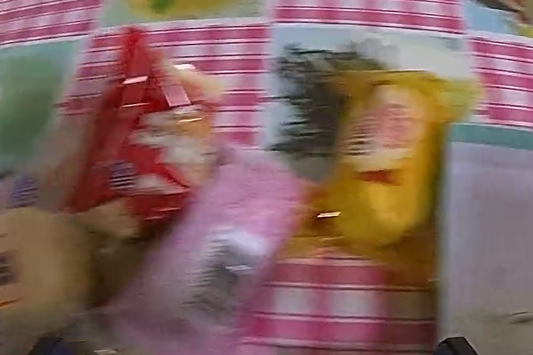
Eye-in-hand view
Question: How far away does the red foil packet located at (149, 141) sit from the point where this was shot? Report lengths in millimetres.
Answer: Approximately 176 mm

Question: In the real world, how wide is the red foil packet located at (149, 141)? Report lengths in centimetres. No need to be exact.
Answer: Approximately 5 cm

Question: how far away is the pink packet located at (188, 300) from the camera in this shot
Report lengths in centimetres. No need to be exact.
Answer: Approximately 18 cm

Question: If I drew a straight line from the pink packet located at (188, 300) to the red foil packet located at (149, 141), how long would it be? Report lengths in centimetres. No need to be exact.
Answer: Approximately 6 cm

